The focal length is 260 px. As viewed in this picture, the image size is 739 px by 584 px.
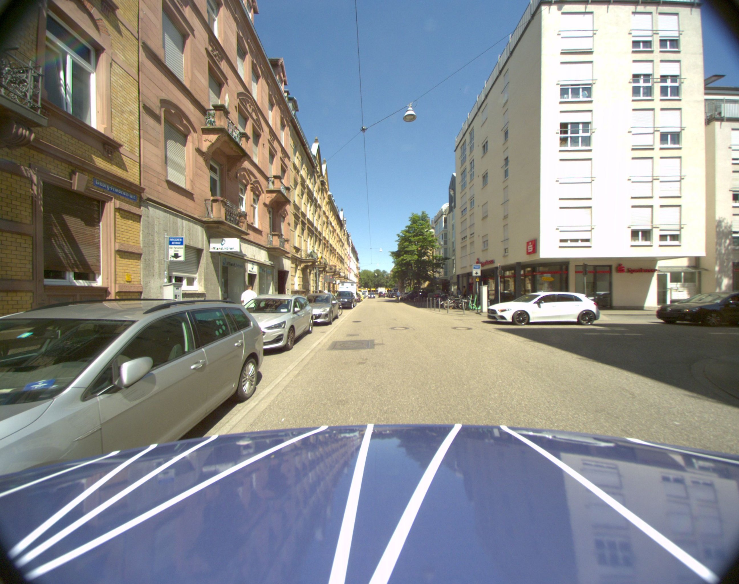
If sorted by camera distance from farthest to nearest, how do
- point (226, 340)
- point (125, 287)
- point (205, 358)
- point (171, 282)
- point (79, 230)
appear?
point (171, 282) → point (125, 287) → point (79, 230) → point (226, 340) → point (205, 358)

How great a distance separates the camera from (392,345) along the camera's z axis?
304 inches

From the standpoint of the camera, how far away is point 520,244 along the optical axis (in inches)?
670

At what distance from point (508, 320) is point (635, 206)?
37.2ft

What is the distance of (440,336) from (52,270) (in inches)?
395

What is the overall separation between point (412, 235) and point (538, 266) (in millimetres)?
19587

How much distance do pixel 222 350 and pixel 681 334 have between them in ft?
46.7

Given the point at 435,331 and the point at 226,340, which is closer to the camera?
the point at 226,340

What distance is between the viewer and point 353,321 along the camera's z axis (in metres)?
14.0

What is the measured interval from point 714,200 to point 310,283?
28.9 meters

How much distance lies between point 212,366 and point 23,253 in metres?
5.59

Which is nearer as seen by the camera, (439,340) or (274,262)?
(439,340)

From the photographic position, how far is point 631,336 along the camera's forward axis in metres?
8.83

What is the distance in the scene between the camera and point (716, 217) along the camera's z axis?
16.6m

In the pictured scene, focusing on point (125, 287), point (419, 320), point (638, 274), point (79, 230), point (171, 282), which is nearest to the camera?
point (79, 230)

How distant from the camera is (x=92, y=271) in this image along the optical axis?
6.07m

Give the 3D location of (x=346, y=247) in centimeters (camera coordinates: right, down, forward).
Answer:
(-584, -1138, 6267)

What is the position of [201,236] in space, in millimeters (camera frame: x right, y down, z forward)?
(-6458, -2230, 9915)

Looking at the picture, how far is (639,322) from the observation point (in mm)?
13061

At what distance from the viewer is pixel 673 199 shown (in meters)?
14.4

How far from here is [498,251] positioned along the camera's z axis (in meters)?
20.2

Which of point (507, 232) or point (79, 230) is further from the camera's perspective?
point (507, 232)

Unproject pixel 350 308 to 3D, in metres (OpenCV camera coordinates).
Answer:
(-1.74, 1.11, 22.09)
